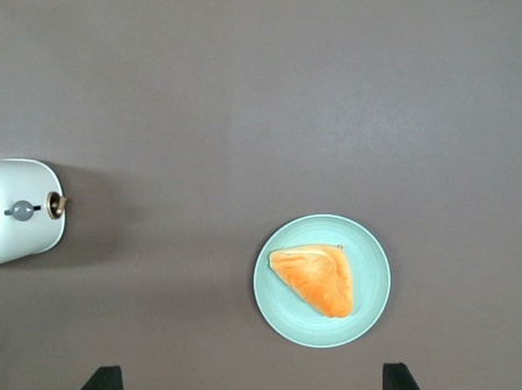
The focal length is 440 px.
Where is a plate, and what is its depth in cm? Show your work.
Location: (291, 317)
Edges: (254, 281), (390, 281)
Apparent size = 390 - 254 = 136 px
Physical size: about 20.0 cm
Depth = focal length * physical size / apparent size = 440 * 20.0 / 136 = 64.7 cm
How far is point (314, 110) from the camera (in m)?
0.640
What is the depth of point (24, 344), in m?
0.666
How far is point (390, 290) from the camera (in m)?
0.662
